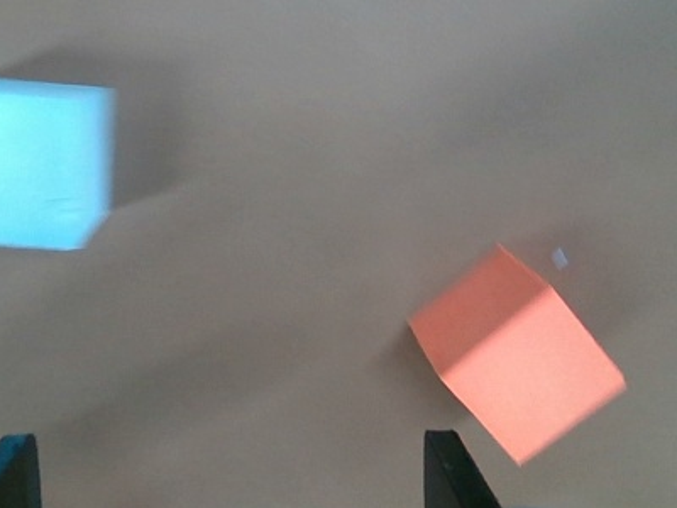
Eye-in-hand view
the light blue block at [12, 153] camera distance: 25 centimetres
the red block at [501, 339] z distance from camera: 28 centimetres
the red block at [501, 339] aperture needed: 8 centimetres
